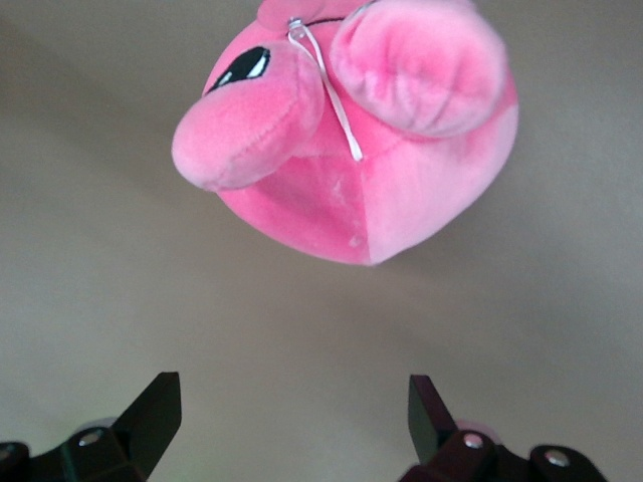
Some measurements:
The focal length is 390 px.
L/R of the toy at x=349, y=125 w.r.t. gripper ... Right.
